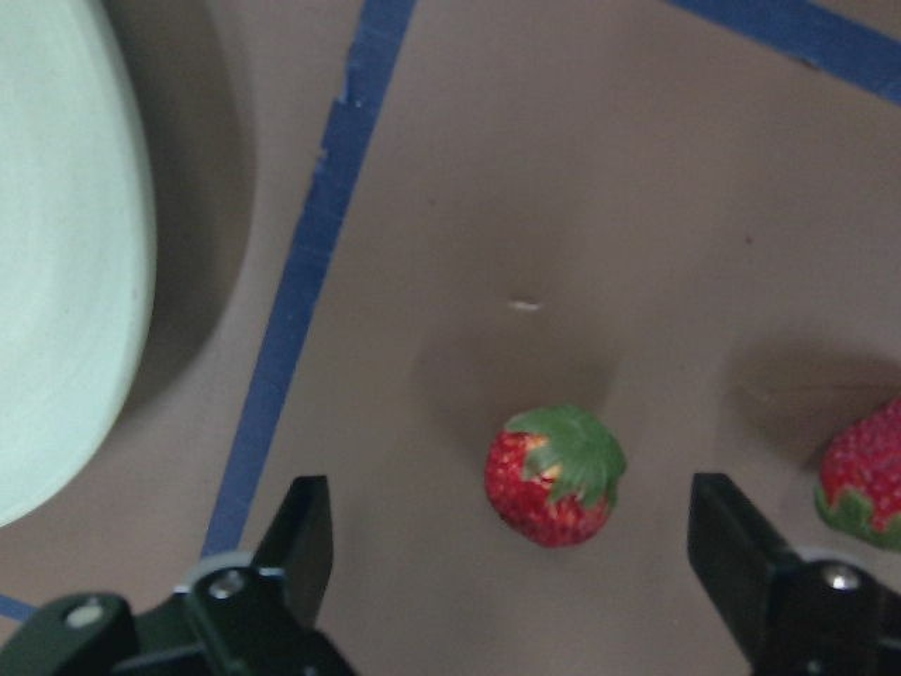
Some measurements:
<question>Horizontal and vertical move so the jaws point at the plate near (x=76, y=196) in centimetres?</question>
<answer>left by 9.5 centimetres, up by 7.1 centimetres</answer>
